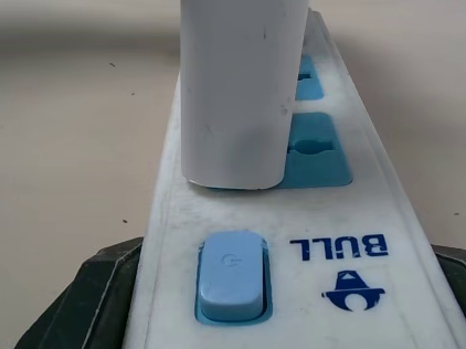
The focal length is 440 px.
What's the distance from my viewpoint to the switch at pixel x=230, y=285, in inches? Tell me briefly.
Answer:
The switch at pixel x=230, y=285 appears at a camera distance of 2.7 in.
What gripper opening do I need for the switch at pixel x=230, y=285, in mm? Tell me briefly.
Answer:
For the switch at pixel x=230, y=285, the width is 10 mm.
